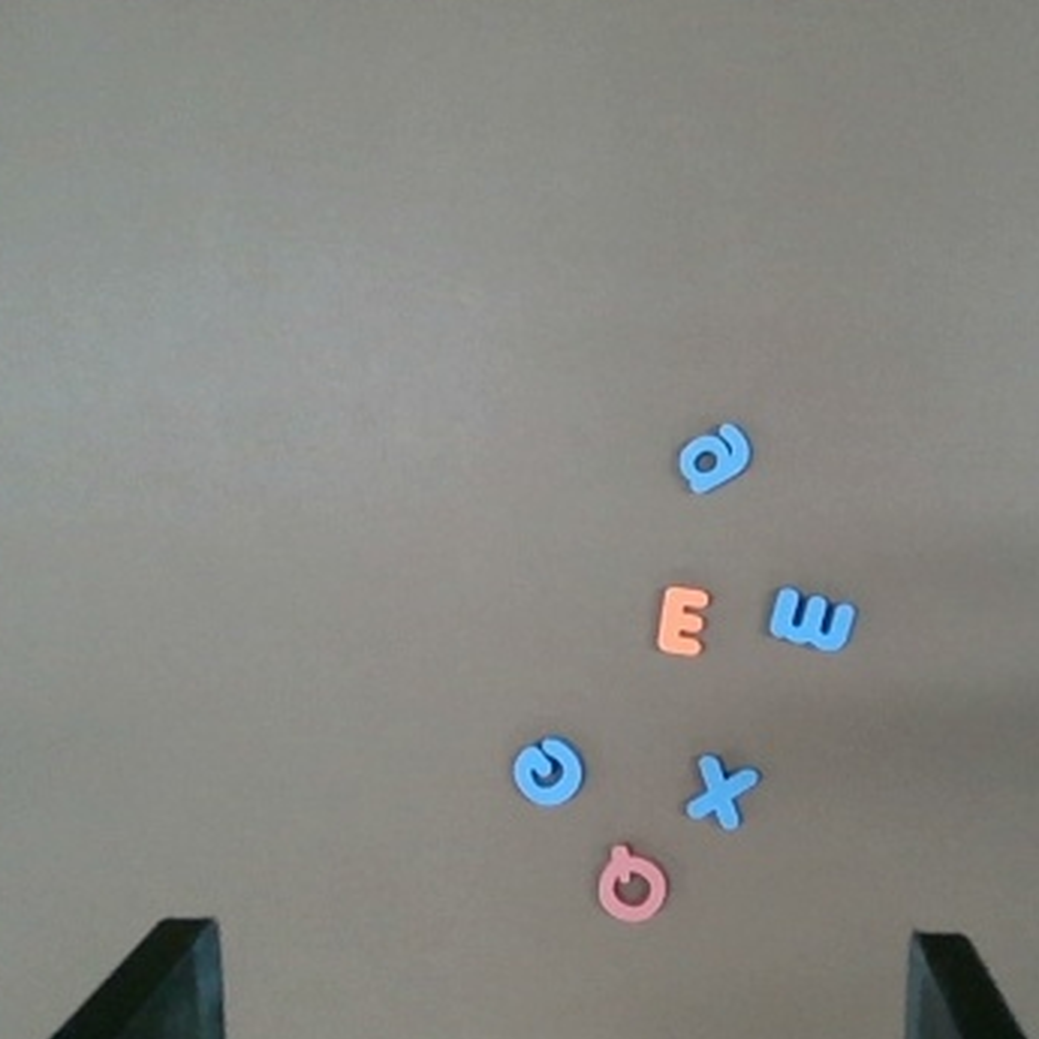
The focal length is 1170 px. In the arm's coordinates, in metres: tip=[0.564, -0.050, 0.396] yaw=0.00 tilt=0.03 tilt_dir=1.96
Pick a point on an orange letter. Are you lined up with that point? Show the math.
Orange letter: at (679, 624)
Where the gripper would land: (630, 626)
Offset right in the picture: about 0.023 m
Offset up in the picture: about 0.001 m
Picture right, in the arm's axes = (cos(yaw), sin(yaw)) = (cos(0.00), sin(0.00)) = (1.000, 0.000)
Picture up, in the arm's axes = (-sin(yaw), cos(yaw)) = (0.000, 1.000)
Move = offset right * picture right + offset up * picture up = 0.023 * (1.000, 0.000) + 0.001 * (0.000, 1.000) = (0.023, 0.001) m
Target = tip + move = (0.564, -0.050) + (0.023, 0.001) = (0.587, -0.049) m
Distance to move = sqrt(0.023^2 + 0.001^2) = 0.023 m
Lined up (within 0.02 m)? 0.023 >= 0.02, so no
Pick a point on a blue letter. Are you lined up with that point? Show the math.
Blue letter: at (805, 621)
Where the gripper would land: (630, 626)
Offset right in the picture: about 0.084 m
Offset up in the picture: about 0.001 m
Picture right, in the arm's axes = (cos(yaw), sin(yaw)) = (cos(0.00), sin(0.00)) = (1.000, 0.000)
Picture up, in the arm's axes = (-sin(yaw), cos(yaw)) = (0.000, 1.000)
Move = offset right * picture right + offset up * picture up = 0.084 * (1.000, 0.000) + 0.001 * (0.000, 1.000) = (0.084, 0.001) m
Target = tip + move = (0.564, -0.050) + (0.084, 0.001) = (0.648, -0.049) m
Distance to move = sqrt(0.084^2 + 0.001^2) = 0.084 m
Lined up (within 0.02 m)? 0.084 >= 0.02, so no
